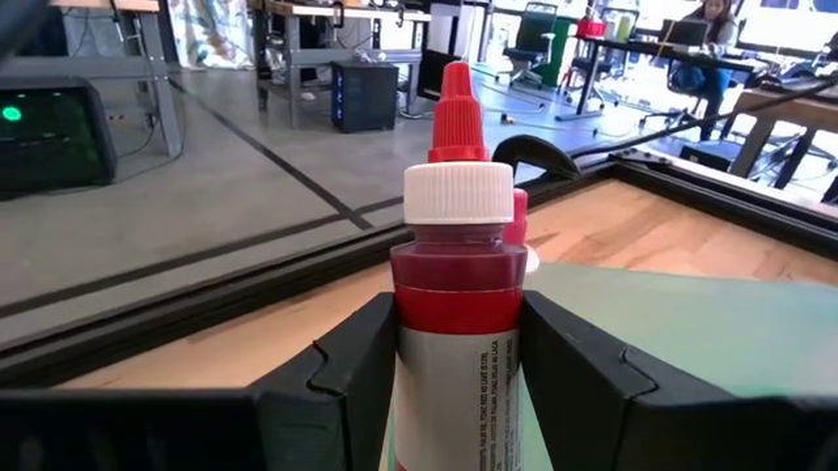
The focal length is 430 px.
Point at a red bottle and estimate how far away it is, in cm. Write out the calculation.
Location: (458, 270)
Endpoints: (392, 266), (524, 266)
Size in pixels = 524 − 392 = 132 px
Real size ≈ 3.0 cm
Distance = focal length × real size / size in pixels = 430 × 3.0 / 132 = 9.8 cm
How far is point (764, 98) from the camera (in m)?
1.311
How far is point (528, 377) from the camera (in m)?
0.095
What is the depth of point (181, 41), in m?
3.985
